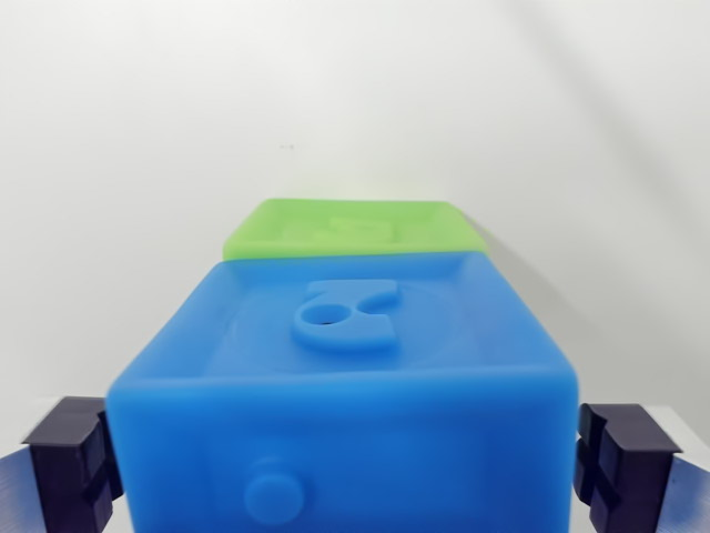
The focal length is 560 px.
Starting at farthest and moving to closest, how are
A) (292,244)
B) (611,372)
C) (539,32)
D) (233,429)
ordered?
1. (611,372)
2. (539,32)
3. (292,244)
4. (233,429)

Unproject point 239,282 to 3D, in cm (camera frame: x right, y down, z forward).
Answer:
(-2.2, 0.3, 10.0)

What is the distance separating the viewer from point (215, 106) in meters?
0.151

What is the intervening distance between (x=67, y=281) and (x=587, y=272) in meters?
0.152

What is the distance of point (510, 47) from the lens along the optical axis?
0.148m

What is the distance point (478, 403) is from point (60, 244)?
139 mm

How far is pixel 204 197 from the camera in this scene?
15.8cm

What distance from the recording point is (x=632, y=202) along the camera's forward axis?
0.160 meters

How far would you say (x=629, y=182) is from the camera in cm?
15.8

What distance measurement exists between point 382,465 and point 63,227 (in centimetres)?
13.1

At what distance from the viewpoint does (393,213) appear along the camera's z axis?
0.146m

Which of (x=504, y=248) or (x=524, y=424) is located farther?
(x=504, y=248)

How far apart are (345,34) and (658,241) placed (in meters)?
0.105

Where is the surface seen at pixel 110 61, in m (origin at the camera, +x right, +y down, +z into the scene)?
(-0.066, -0.054, 0.147)

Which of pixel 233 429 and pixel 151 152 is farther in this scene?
pixel 151 152

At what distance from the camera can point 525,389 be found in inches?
2.65

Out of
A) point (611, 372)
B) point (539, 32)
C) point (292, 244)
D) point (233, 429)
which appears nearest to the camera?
point (233, 429)

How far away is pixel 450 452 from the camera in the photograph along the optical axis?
0.069 meters

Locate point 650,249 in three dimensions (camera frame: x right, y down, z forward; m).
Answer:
(0.083, -0.006, 0.163)

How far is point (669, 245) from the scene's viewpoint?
163 mm

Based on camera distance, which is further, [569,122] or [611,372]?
[611,372]

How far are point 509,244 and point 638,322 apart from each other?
0.154ft

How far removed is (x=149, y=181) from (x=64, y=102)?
1.13 inches
